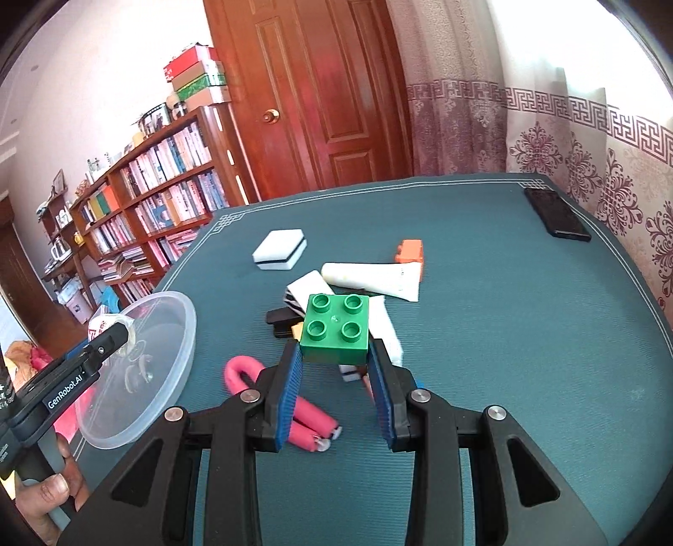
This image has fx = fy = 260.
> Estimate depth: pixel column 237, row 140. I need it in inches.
41.3 inches
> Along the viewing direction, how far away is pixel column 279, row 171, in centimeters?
114.3 centimeters
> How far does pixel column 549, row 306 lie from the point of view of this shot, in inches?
7.2 inches
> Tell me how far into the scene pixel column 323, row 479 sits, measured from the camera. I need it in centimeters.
13.5 centimeters
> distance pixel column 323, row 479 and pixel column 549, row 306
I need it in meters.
0.246 meters
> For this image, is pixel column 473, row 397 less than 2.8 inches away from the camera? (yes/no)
No
